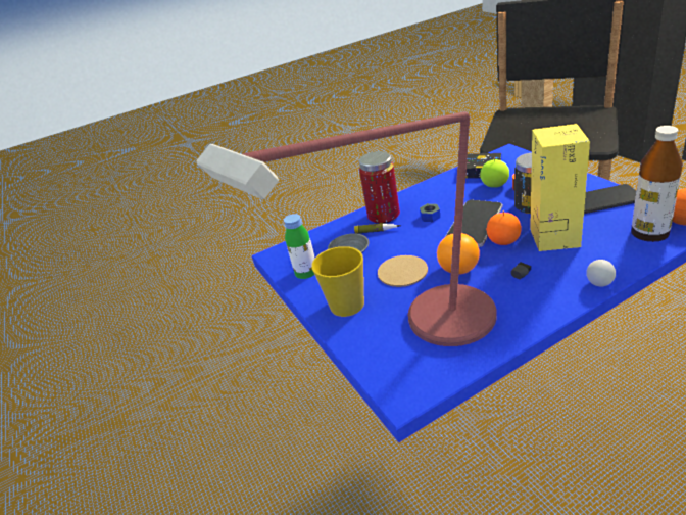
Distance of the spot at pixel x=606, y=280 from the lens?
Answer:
82.2 centimeters
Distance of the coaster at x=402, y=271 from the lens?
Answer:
96.9 centimeters
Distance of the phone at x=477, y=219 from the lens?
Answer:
106.0 centimeters
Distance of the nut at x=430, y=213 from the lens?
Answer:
108.7 centimeters
